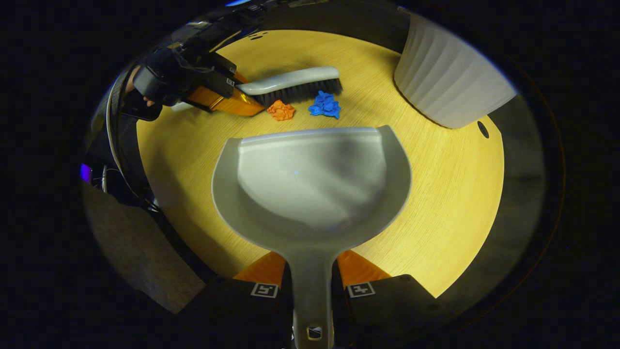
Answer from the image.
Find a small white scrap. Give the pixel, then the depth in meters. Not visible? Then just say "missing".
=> missing
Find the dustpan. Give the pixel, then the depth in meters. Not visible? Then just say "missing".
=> 310,179, 0.18 metres
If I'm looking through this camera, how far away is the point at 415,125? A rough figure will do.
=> Depth: 0.21 metres.
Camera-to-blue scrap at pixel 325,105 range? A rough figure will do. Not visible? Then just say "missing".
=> Close to 0.22 metres.
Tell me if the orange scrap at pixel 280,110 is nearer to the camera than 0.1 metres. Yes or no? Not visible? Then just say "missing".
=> no
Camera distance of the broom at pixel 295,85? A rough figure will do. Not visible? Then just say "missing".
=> The broom at pixel 295,85 sits about 0.19 metres away.
